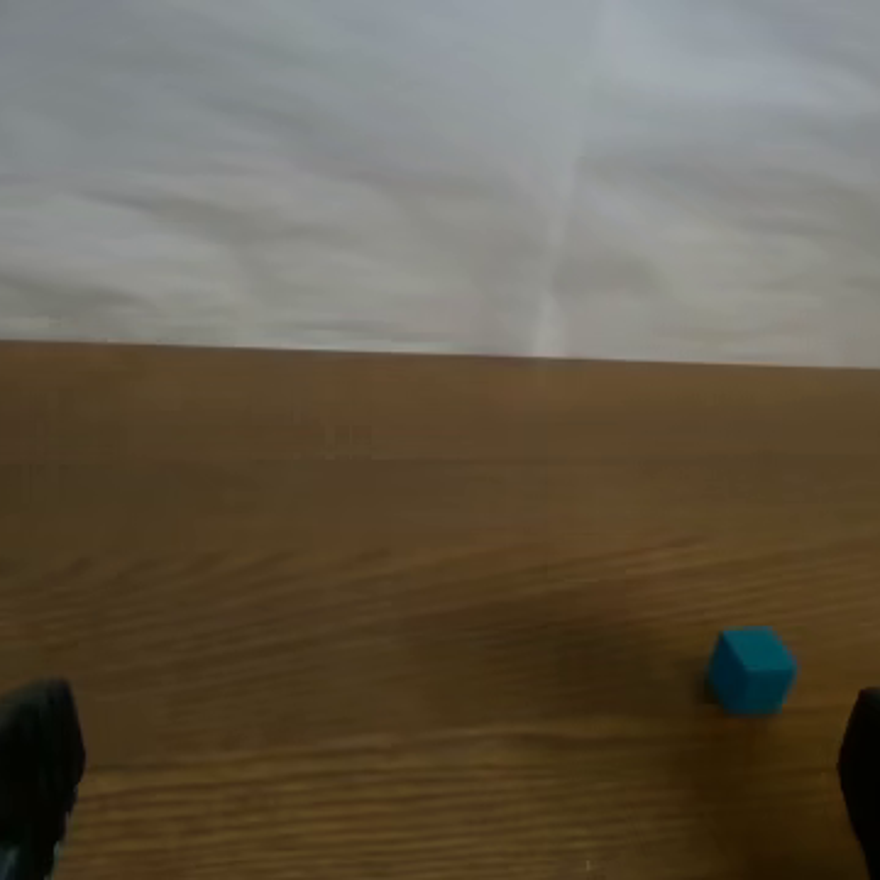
### How far is it, along the gripper's heading, from the fingertips to the blue cube (centimeters)?
21.0 cm.

### Must the end effector translate rightward to align with the blue cube? Write 1 for yes and 0 for no.
1

